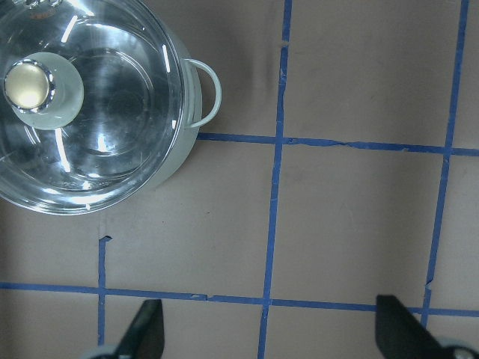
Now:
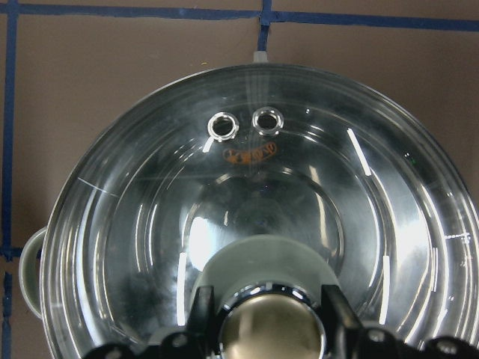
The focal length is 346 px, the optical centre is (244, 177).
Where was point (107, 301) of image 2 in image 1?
out of view
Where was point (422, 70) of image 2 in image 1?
out of view
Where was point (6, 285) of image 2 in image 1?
out of view
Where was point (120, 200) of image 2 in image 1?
out of view
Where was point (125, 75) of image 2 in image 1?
out of view
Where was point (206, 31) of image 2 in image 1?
out of view
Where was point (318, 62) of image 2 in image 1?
out of view
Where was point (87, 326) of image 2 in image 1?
out of view
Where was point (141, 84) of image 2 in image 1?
out of view
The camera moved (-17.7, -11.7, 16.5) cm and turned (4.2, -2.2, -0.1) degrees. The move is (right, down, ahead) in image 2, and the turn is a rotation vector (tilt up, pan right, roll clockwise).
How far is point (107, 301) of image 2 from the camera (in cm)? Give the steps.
Same point in image 1: out of view, so can't triangulate
Estimated depth ≈ 21.9 cm
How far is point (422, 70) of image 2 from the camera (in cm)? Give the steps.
Same point in image 1: out of view, so can't triangulate
Estimated depth ≈ 31.0 cm
